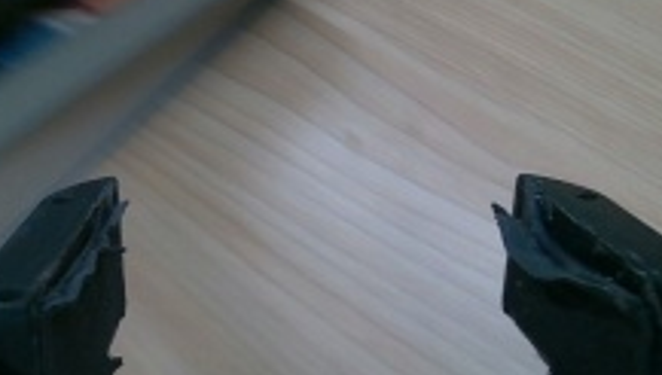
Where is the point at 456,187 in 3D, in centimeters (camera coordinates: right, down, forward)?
(3.3, 0.0, 18.4)

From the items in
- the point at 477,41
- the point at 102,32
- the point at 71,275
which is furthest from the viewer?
the point at 477,41

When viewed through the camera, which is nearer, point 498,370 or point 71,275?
point 71,275

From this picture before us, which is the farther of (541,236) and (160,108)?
(160,108)

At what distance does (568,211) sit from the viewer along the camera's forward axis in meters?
0.090

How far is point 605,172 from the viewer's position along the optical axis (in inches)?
7.37

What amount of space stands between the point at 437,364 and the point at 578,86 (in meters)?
0.096

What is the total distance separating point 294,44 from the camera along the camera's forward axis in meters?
0.210

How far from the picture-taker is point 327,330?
6.37 inches

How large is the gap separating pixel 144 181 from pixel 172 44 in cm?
4.0

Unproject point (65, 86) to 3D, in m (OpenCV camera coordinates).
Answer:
(-0.063, -0.024, 0.150)

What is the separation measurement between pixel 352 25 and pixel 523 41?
0.053 meters

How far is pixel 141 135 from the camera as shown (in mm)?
190

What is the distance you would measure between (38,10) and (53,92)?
0.062ft

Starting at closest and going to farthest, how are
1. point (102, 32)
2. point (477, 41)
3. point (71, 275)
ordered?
1. point (71, 275)
2. point (102, 32)
3. point (477, 41)

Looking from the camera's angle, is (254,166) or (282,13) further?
(282,13)

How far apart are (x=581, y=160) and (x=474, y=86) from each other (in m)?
0.036

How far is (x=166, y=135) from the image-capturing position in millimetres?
191

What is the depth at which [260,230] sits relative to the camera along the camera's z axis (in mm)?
175

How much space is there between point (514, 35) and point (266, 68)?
0.078 meters

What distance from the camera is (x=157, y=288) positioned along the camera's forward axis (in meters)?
0.166

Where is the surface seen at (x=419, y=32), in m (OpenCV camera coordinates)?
(0.027, -0.049, 0.213)

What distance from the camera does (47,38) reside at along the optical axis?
0.139 m
